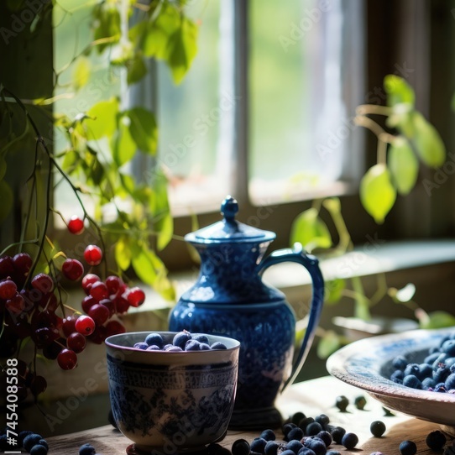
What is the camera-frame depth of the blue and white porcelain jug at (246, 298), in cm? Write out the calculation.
Edges: (233, 197), (233, 427)
Physical size parallel to the image plane ≈ 16.9 cm
Apparent size = 427 - 197 = 230 px
Focal length ≈ 2360 px
Depth = focal length · physical size / apparent size = 2360 · 16.9 / 230 = 173.4 cm
